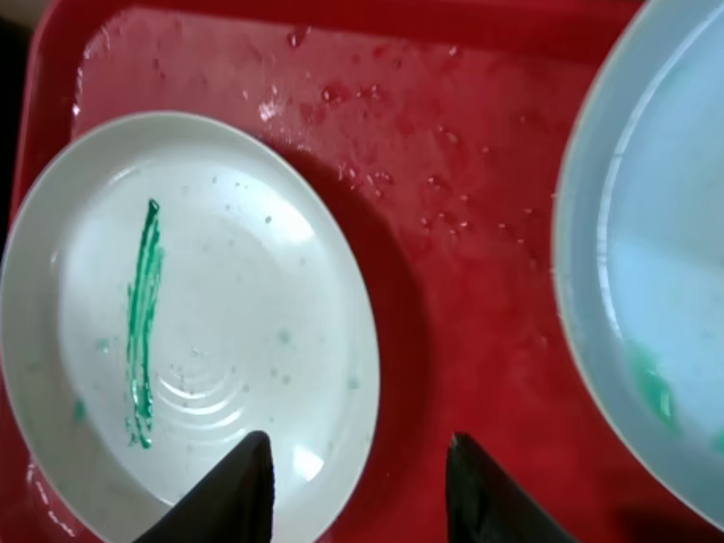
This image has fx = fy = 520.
Prompt: The spot at pixel 686,246 or the spot at pixel 215,404, farther from camera?
Response: spot at pixel 215,404

Prompt: Distance of the spot at pixel 189,404 from the lens? Report lengths in inches. Leave out the unit.
Response: 8.7

Prompt: How much distance separates the camera from the spot at pixel 459,89? Report lengths in inches. Leave out the unit.
Response: 6.9

Prompt: The spot at pixel 278,299 farther than the spot at pixel 600,119 by? Report lengths in inches. Leave out the unit.
Response: 2.7

Prompt: I want to know how far the spot at pixel 502,100 is from the camera. Report lengths in inches. Leave out the unit.
Response: 6.7

Prompt: Tell me how far it is between the spot at pixel 189,404 and the spot at pixel 215,404. Report lengths in inches. Leave out the unit.
Response: 0.5

